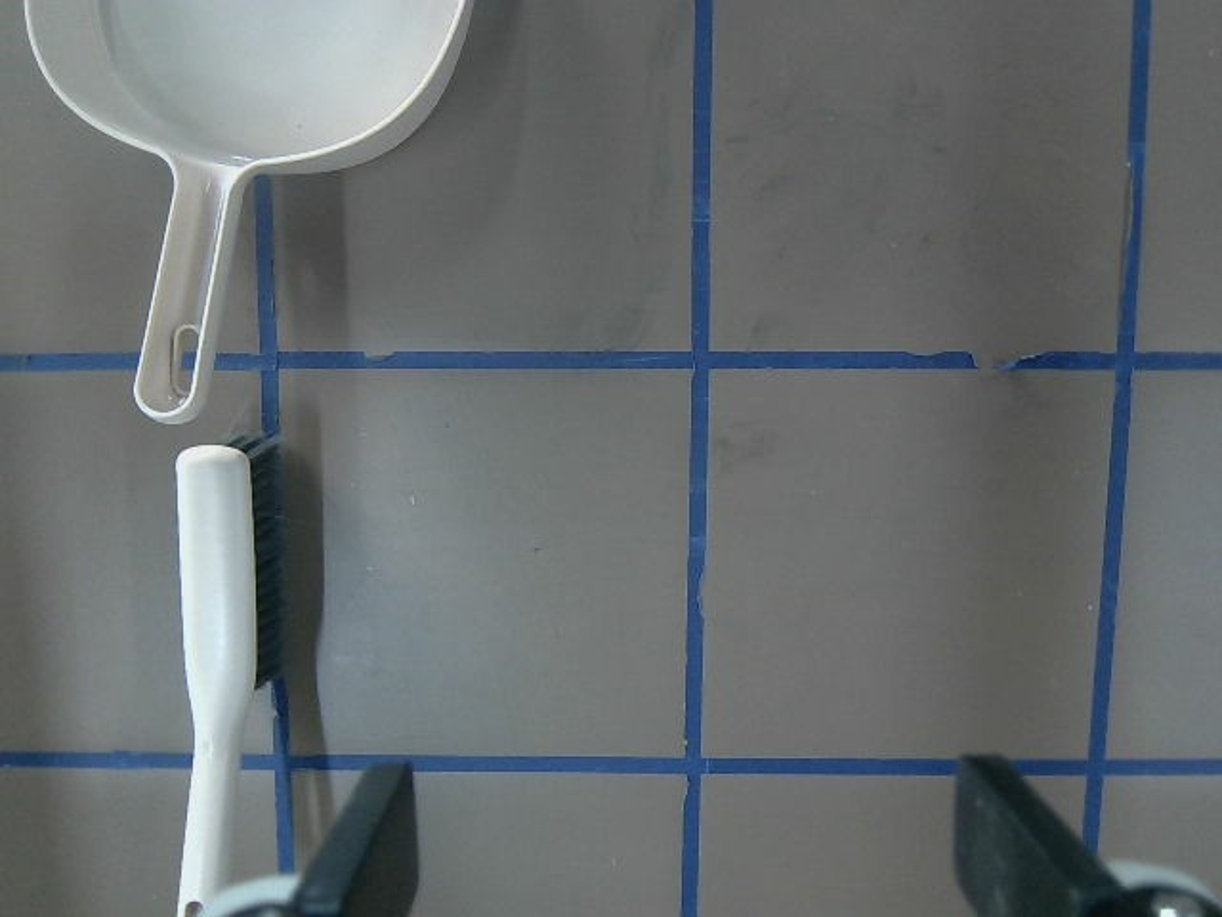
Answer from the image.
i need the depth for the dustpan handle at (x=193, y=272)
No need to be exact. 18 inches
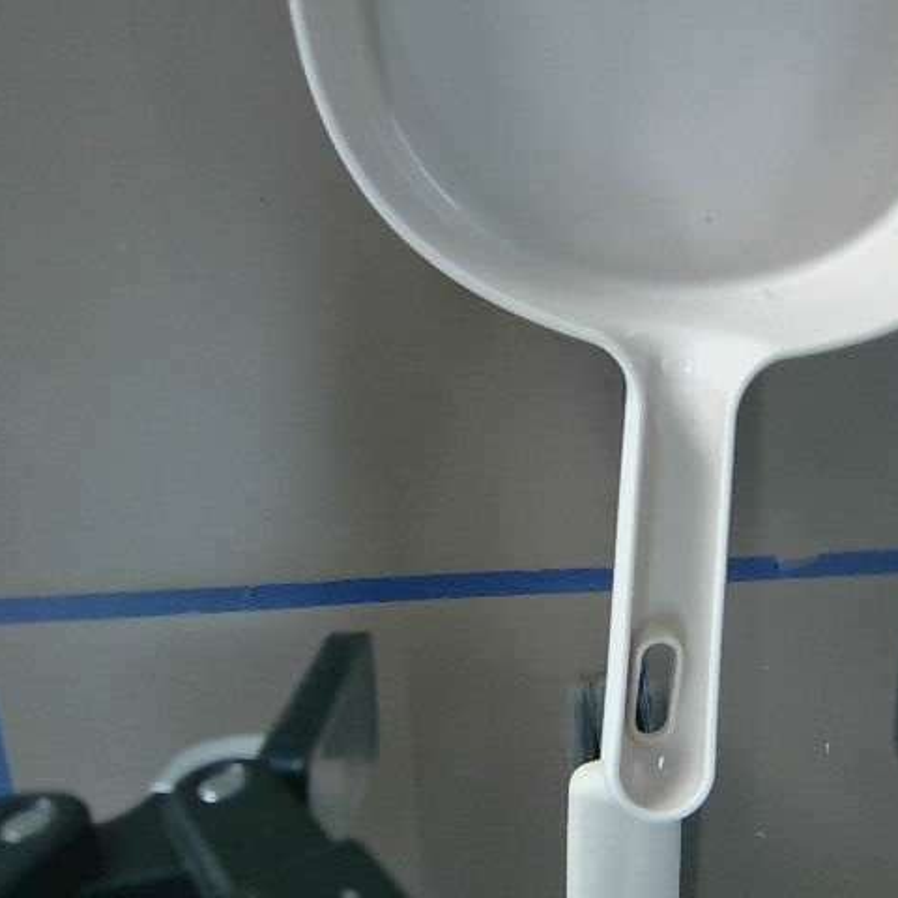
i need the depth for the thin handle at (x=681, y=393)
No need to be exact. 10 inches
